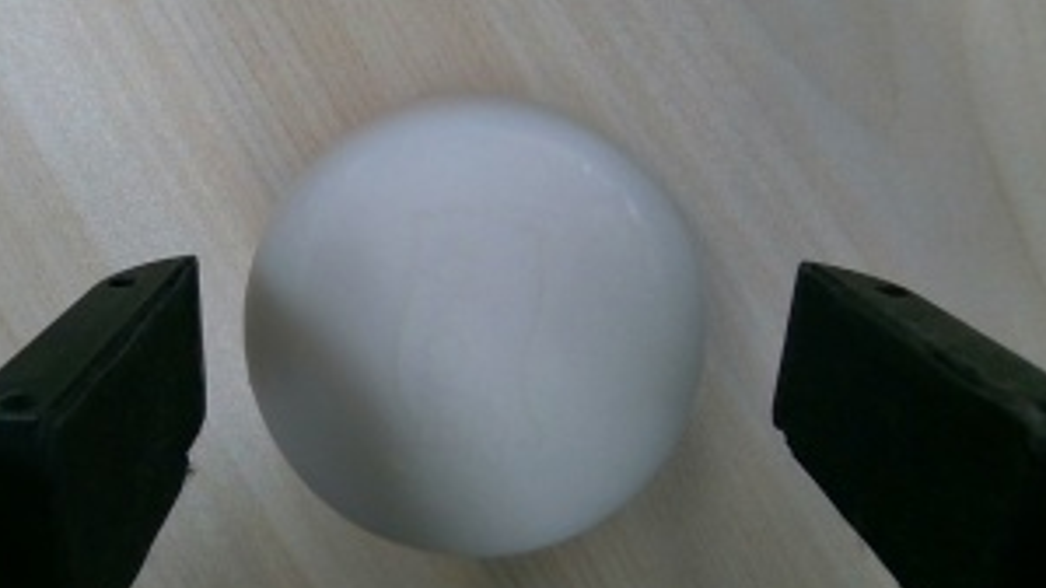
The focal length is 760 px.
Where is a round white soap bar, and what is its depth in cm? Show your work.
Pixel: (474, 320)
Opposite edges: (246, 327), (701, 327)
Apparent size = 701 - 246 = 455 px
Physical size ≈ 6.3 cm
Distance from the camera = focal length · physical size / apparent size = 760 · 6.3 / 455 = 10.5 cm
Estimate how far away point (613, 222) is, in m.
0.101
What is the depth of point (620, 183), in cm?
10.1
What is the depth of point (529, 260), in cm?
10.1
